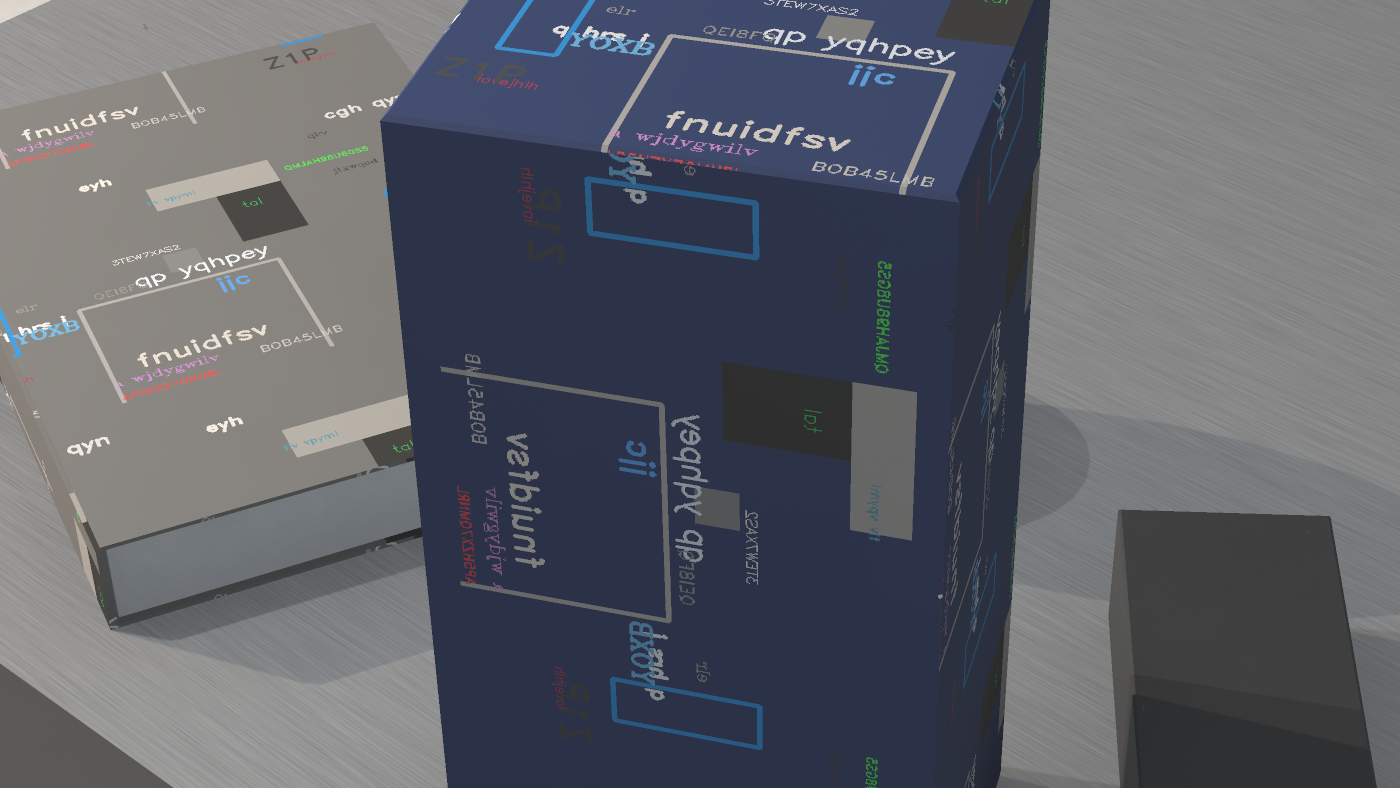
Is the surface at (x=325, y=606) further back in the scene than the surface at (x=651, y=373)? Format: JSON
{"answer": true}
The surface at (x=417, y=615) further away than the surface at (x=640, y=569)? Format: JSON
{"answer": true}
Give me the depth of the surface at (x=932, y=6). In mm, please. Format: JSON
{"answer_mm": 430}
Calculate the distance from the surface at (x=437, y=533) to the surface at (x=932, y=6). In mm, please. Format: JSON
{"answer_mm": 116}
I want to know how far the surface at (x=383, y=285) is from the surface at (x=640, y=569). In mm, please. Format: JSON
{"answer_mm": 217}
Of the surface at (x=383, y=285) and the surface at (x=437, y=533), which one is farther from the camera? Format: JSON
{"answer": "surface at (x=383, y=285)"}
